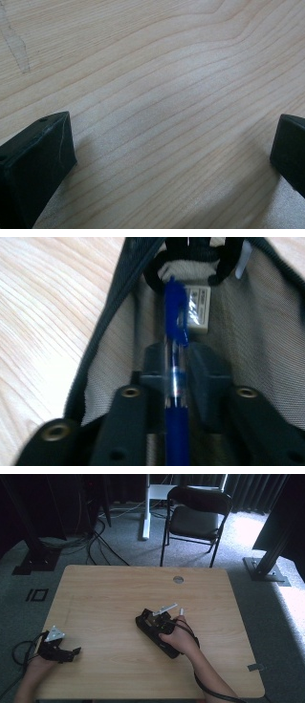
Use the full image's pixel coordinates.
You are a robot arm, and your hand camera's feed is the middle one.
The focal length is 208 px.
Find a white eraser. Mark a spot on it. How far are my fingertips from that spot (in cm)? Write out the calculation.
Where the fingertips would meet: pixel (172, 363), depth ≈ 11.2 cm
White eraser: pixel (198, 308), depth ≈ 13.7 cm
Ahead = object depth − fingertip depth = 13.7 − 11.2 = 2.5 cm
Right of the fingertips ≈ 1.9 cm
Down from the fingertips ≈ -3.5 cm
Total distance = √(ahead² + right² + down²) = √(2.5² + 1.9² + (-3.5)²) = 4.7 cm
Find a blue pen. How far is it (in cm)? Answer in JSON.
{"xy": [174, 304], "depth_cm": 12.5}
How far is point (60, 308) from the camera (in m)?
0.173
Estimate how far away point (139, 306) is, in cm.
16.3
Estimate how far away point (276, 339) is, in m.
0.144
